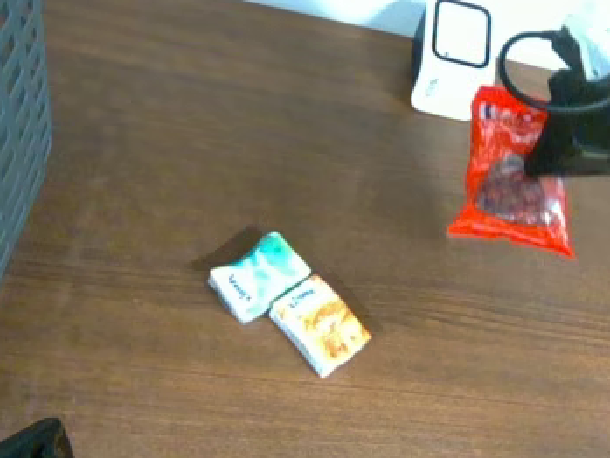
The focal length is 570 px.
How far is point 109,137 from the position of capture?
0.580m

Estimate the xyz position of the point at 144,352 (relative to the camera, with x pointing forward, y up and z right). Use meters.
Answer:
(0.473, -0.101, -0.130)

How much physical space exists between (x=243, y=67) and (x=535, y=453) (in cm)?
50.8

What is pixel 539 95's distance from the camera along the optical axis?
74.5 centimetres

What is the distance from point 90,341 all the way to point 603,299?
510 millimetres

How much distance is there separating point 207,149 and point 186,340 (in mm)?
206

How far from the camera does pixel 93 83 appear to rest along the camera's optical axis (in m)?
0.613

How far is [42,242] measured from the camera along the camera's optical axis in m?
0.508

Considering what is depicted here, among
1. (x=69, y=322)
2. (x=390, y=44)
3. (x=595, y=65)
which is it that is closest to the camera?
(x=595, y=65)

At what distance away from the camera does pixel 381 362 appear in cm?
50.4

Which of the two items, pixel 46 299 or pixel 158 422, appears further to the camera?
pixel 46 299

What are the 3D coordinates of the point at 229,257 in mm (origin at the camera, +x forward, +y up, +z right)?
(534, -27, -68)

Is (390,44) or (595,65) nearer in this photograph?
(595,65)

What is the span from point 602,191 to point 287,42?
42.9 centimetres

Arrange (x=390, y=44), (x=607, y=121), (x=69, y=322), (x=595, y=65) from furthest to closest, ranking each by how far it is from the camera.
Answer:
(x=390, y=44), (x=69, y=322), (x=595, y=65), (x=607, y=121)

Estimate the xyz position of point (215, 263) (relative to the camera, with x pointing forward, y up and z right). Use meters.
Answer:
(0.528, -0.031, -0.080)

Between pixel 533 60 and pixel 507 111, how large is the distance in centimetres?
37.2

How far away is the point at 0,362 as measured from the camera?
0.450 meters

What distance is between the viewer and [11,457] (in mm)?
82

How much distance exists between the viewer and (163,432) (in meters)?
0.443

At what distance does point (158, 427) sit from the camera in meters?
0.444

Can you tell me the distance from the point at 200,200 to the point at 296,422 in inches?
9.03

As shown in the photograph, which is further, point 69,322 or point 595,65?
point 69,322
